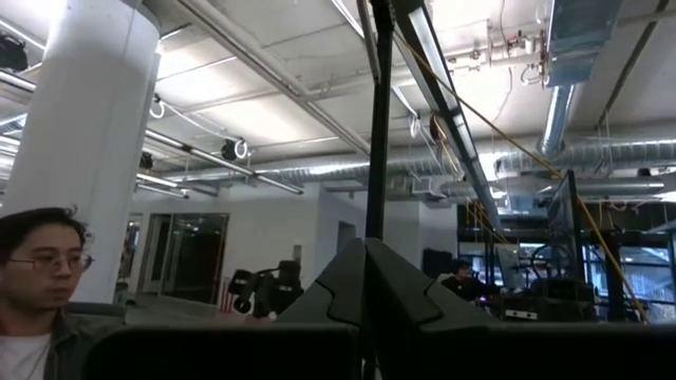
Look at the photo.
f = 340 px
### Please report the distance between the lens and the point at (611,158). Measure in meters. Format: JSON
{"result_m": 4.16}

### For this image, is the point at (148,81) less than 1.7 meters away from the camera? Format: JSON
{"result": false}

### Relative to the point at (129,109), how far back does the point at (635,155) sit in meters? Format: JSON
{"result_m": 1.28}

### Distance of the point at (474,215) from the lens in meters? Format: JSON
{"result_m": 5.59}

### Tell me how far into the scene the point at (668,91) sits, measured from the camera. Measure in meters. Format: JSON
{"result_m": 3.45}

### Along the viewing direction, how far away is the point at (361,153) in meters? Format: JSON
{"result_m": 5.19}

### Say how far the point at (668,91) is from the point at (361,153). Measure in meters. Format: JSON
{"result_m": 3.48}

